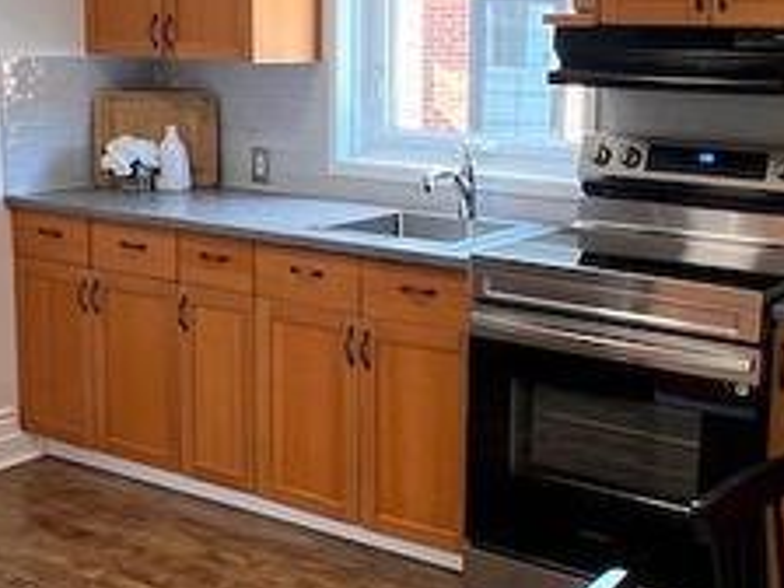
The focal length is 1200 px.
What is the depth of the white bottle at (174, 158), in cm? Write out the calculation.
Edges: (175, 124), (170, 192)
Physical size ~ 24.1 cm
Apparent size = sqrt((175 - 170)**2 + (192 - 124)**2) = 68 px
Distance from the camera = focal length * physical size / apparent size = 1200 * 24.1 / 68 = 425.3 cm
